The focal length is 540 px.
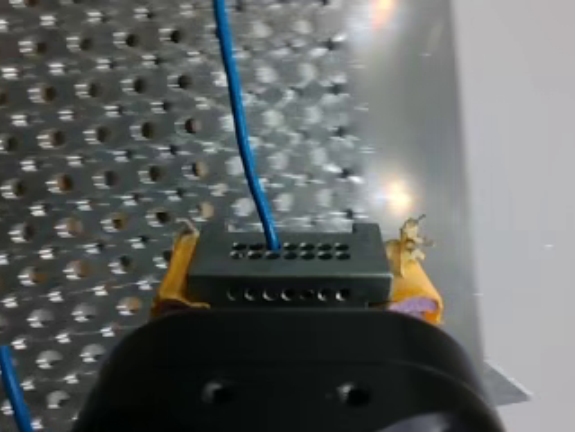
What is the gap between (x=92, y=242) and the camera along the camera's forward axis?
25.5 centimetres

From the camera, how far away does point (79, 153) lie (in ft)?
0.823

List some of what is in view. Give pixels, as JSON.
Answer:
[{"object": "blue cable", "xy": [241, 134]}, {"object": "black connector", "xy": [284, 270]}]

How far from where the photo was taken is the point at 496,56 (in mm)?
281

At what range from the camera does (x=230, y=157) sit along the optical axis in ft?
0.857

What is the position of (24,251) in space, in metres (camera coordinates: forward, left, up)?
(0.251, 0.122, -0.016)

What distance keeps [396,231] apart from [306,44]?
103 millimetres

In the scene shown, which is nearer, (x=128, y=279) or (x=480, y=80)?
(x=128, y=279)

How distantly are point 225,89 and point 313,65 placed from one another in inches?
1.75

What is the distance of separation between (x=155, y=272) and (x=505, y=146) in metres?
0.193

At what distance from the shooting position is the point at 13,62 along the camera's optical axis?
243 millimetres

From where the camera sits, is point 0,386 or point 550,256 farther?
point 550,256

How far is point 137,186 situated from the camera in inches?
10.08

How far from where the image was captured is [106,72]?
24.9 cm

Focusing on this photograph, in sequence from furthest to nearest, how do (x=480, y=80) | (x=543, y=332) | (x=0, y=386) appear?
(x=543, y=332), (x=480, y=80), (x=0, y=386)

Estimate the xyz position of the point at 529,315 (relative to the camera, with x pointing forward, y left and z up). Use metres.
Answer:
(0.303, -0.136, -0.056)

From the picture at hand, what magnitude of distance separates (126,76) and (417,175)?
0.149 m

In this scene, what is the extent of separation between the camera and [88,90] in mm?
249
